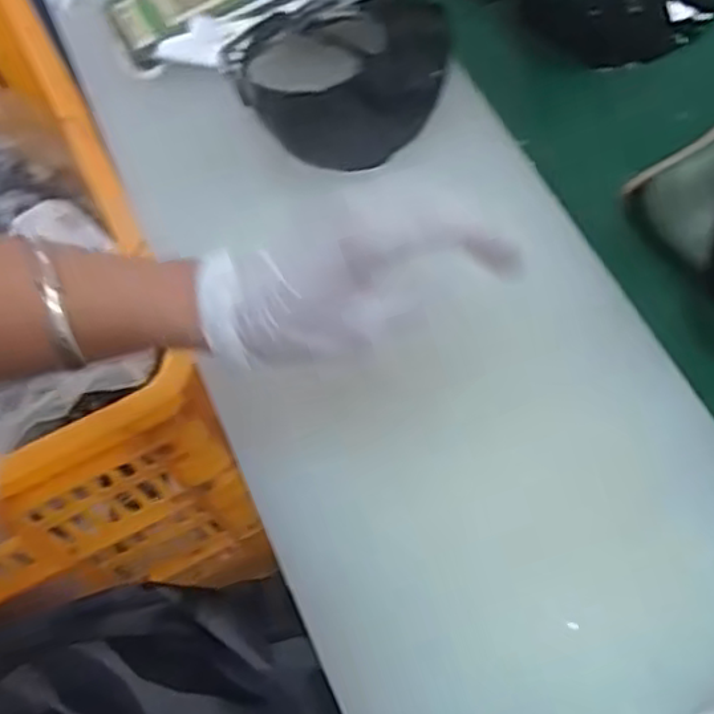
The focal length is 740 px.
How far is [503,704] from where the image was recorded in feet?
1.100

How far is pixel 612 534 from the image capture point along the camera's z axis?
1.231 feet

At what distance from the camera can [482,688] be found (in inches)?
13.61

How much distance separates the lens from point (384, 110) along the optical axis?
0.542 metres

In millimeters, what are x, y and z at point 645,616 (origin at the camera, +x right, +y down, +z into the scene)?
(145, 130, 339)

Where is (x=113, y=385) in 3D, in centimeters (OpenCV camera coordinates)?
(-15.0, 2.6, 52.6)

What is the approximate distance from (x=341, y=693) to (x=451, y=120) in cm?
38.5

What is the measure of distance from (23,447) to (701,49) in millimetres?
568

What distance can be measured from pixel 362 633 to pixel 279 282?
0.602 ft

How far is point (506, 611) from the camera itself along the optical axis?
0.371 metres

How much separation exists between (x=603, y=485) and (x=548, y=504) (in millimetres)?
32

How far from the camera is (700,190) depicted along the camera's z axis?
1.579 feet

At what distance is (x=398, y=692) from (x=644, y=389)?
0.218 m

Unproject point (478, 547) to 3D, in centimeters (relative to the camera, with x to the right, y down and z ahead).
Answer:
(6.8, 10.6, 39.9)

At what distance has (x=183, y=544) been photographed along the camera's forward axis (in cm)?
65.1

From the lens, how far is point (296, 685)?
1.453 ft

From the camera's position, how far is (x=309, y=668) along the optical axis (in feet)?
1.464
